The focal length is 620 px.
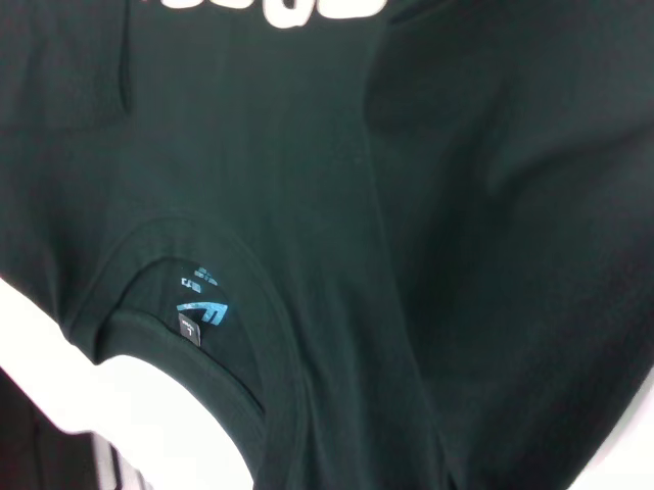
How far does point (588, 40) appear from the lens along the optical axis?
197mm

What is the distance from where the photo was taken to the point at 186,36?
0.325 meters

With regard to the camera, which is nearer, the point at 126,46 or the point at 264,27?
the point at 264,27

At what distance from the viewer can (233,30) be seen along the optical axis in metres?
0.301

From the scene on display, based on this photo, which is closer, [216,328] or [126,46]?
[216,328]

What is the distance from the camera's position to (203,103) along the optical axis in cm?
31.9

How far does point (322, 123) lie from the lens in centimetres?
26.6

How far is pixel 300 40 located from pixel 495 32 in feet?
0.302

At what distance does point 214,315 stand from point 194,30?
147 millimetres

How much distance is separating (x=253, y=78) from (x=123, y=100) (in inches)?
4.40

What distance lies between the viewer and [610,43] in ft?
0.632

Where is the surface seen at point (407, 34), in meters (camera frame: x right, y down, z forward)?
(0.028, -0.080, 0.233)

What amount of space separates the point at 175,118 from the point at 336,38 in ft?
0.386

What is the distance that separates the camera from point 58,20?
0.404 meters

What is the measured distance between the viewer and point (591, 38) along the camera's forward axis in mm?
196

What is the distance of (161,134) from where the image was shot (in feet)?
1.126

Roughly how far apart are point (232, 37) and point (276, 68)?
1.41 inches

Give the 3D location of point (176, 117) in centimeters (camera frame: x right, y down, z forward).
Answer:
(-8.5, -7.0, 33.6)

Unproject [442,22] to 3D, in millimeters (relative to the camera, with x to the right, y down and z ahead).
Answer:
(40, -81, 225)

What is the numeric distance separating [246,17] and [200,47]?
3.7 centimetres
